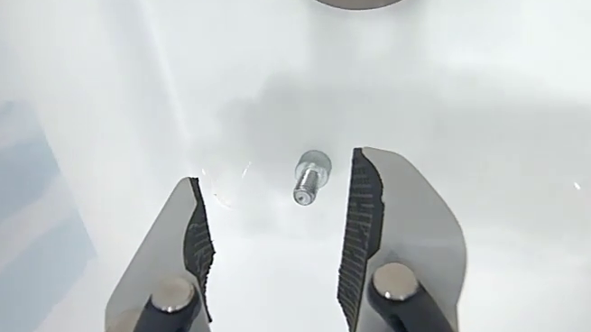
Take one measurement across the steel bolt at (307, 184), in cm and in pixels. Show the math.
True span ≈ 2.2 cm
Endpoints: (301, 205), (319, 150)
Span in pixels = √((319 − 301)² + (205 − 150)²) = 58 px
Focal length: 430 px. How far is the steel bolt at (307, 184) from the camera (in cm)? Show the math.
Distance = focal length × true span / span in pixels = 430 × 2.2 / 58 = 16.3 cm
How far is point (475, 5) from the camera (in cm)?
12.1
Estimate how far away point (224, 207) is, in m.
0.190
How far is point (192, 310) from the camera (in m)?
0.086
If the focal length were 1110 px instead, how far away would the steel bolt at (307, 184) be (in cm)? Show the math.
Distance = focal length × true span / span in pixels = 1110 × 2.2 / 58 = 42.1 cm
